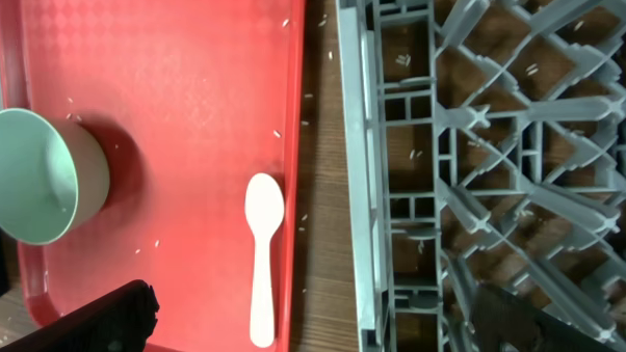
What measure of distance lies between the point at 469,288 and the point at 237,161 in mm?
195

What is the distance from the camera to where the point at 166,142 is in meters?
0.30

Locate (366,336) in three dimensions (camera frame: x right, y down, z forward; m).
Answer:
(0.029, 0.086, 0.180)

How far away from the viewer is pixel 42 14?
31.0cm

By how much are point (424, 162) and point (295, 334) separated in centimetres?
18.7

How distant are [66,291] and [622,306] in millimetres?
496

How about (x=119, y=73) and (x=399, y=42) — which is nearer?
(x=399, y=42)

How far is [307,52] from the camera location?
0.26 metres

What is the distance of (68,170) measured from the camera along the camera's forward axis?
1.088 ft

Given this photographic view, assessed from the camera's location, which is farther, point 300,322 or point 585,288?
point 300,322

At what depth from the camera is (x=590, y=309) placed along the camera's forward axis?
166 mm

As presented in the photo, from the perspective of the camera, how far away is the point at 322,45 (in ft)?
0.83

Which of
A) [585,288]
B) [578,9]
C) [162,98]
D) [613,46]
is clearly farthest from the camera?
[162,98]

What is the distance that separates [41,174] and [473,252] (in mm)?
410

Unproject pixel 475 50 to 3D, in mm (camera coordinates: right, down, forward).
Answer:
(112, -86, 230)

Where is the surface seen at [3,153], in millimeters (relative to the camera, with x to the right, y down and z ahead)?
(-290, -21, 312)

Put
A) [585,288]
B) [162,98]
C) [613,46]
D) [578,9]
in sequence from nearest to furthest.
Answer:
[578,9]
[613,46]
[585,288]
[162,98]

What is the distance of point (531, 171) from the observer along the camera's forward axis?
0.22m

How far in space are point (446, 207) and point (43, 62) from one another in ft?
1.27

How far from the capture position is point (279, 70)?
26.4 cm

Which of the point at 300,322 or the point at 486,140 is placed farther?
the point at 300,322

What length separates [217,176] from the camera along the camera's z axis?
0.29m

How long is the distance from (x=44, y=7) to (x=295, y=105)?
26.1 centimetres
